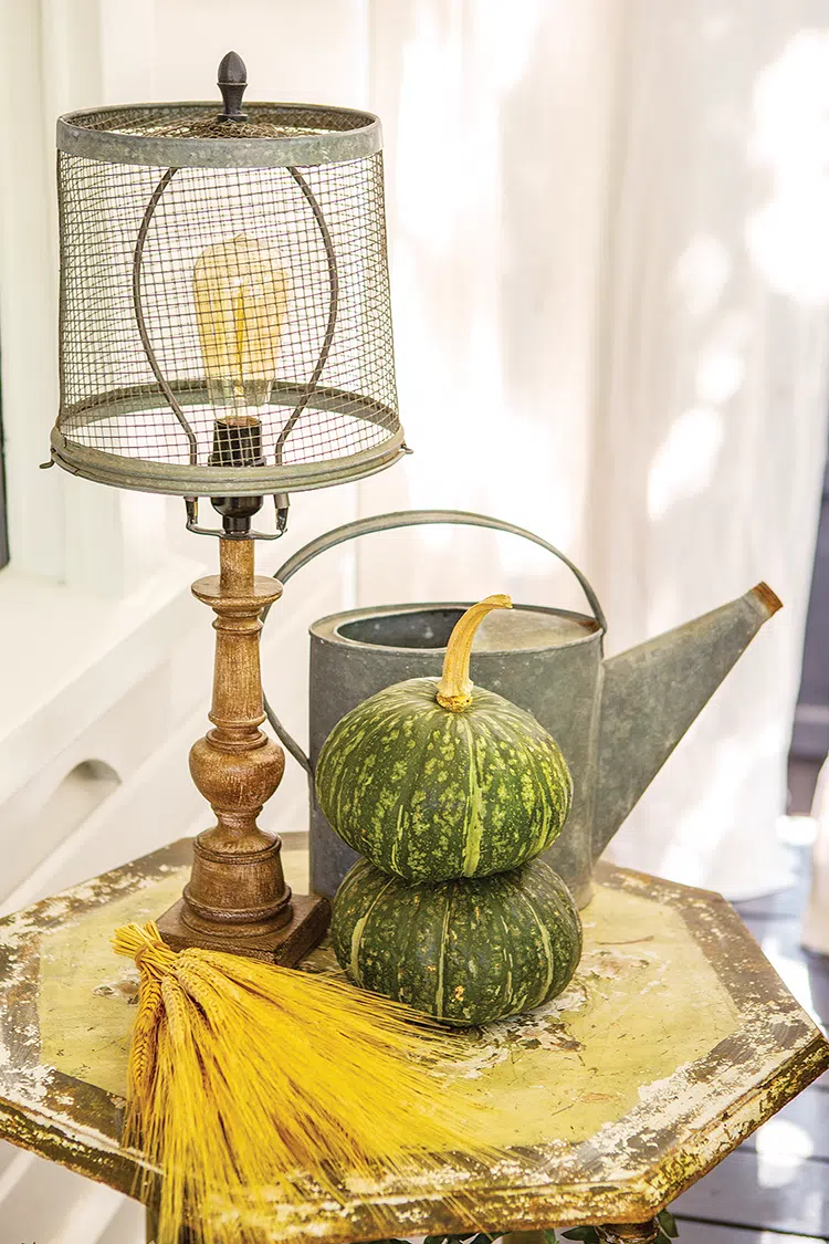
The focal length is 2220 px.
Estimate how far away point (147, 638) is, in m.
1.70
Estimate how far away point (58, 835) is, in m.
1.68
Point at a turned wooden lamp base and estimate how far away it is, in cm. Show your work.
Position in the image: (239, 793)
Opposite edges: (231, 539), (250, 957)
Span in pixels = √((250 - 231)² + (957 - 539)²) = 418 px
Physical span ≈ 26.2 cm
Depth = focal length × physical span / span in pixels = 2220 × 26.2 / 418 = 139.1 cm
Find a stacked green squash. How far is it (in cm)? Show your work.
Position in the image: (450, 846)
Opposite edges: (458, 623), (472, 1022)
Span in pixels = √((472 - 458)² + (1022 - 623)²) = 399 px
Physical span ≈ 23.5 cm
Depth = focal length × physical span / span in pixels = 2220 × 23.5 / 399 = 130.8 cm
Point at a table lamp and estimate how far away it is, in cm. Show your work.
Position in the image: (226, 395)
Opposite edges: (226, 59), (250, 954)
Span in pixels = √((250 - 226)² + (954 - 59)²) = 895 px
Physical span ≈ 55.6 cm
Depth = focal length × physical span / span in pixels = 2220 × 55.6 / 895 = 137.9 cm
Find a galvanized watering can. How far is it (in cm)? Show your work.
Position in the image: (528, 675)
Opposite edges: (268, 708), (703, 700)
Span in pixels = √((703 - 268)² + (708 - 700)²) = 435 px
Physical span ≈ 29.7 cm
Depth = focal length × physical span / span in pixels = 2220 × 29.7 / 435 = 151.6 cm
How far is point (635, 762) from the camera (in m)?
1.53
